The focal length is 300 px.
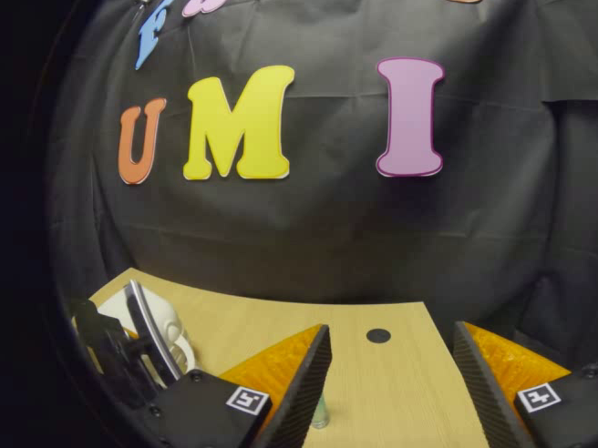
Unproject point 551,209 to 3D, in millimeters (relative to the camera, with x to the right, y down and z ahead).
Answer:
(699, -47, 622)

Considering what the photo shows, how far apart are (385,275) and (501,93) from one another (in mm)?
648

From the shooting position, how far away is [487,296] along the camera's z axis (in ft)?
2.323

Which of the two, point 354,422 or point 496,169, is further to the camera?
point 496,169

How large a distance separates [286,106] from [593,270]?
3.094ft

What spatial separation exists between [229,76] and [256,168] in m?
0.314

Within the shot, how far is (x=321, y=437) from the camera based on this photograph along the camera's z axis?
1.188ft

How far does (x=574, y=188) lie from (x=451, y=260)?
1.401 feet

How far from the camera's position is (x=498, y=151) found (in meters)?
0.622

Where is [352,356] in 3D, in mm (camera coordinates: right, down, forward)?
(96, 320, 575)

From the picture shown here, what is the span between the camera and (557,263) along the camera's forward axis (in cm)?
60.1

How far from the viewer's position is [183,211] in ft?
2.763

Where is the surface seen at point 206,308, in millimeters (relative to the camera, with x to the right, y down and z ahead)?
(-284, 269, 814)

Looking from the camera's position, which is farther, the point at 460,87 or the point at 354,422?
the point at 460,87

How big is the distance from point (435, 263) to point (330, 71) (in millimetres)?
630

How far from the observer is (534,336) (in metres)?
0.660

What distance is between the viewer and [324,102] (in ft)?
2.242

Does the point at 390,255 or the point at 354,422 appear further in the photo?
the point at 390,255

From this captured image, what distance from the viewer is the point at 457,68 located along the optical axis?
58.9 cm

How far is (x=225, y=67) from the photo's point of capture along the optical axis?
72.9 cm

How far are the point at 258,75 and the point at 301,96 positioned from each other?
0.145 metres
